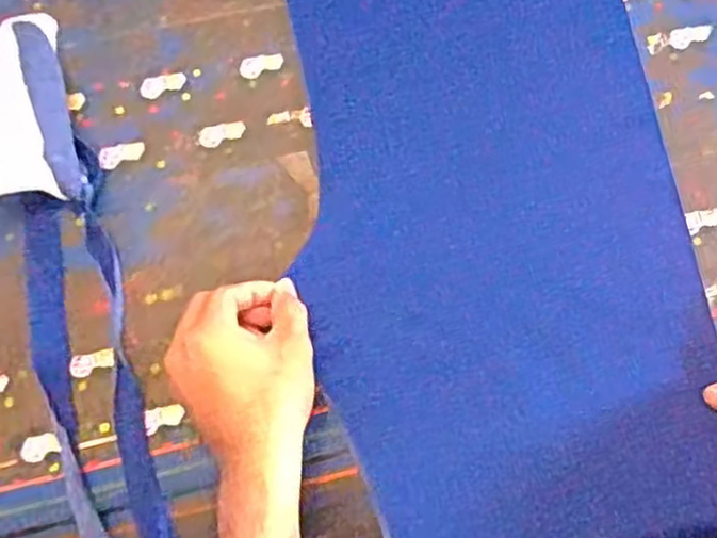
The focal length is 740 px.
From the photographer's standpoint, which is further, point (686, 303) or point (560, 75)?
point (560, 75)

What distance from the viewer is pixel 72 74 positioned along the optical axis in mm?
637

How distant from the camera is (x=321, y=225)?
583 millimetres

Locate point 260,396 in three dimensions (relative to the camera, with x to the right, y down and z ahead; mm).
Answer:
(-55, 78, 479)

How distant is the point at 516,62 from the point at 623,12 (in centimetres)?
9.7

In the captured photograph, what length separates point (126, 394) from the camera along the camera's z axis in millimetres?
574

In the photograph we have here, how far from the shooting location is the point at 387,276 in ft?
1.920

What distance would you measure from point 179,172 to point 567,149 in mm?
301

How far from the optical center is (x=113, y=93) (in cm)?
63.1

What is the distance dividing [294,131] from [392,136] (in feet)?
0.247

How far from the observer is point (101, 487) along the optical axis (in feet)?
1.862

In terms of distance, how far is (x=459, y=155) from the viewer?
59.3 centimetres

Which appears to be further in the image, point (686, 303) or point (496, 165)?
point (496, 165)

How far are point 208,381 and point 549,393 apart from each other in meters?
0.250

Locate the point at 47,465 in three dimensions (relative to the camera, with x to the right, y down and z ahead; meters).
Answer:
(-0.206, 0.135, 0.575)

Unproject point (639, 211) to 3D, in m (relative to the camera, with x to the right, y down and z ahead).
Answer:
(0.218, -0.045, 0.543)

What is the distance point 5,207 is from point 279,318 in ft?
0.757

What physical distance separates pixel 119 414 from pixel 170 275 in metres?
0.104

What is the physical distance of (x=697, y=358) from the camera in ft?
1.698

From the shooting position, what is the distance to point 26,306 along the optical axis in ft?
1.983

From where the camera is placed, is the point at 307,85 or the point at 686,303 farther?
the point at 307,85
